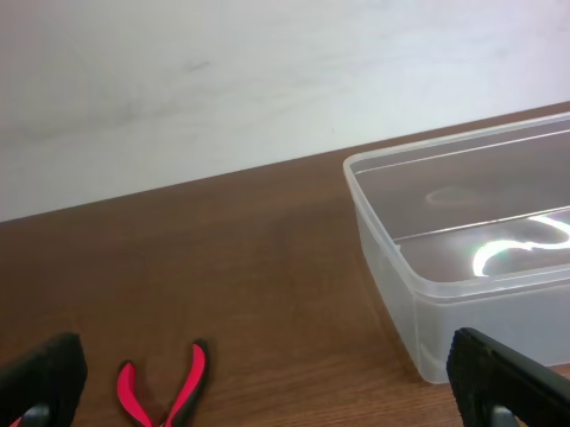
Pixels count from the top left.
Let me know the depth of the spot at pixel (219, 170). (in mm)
624 millimeters
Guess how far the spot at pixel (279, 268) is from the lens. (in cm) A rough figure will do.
39 centimeters
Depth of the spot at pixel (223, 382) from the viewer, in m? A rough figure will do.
0.28 meters
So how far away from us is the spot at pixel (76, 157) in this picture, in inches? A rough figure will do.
23 inches
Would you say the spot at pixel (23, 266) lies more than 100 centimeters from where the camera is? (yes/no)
no
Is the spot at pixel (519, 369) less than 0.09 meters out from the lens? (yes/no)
yes
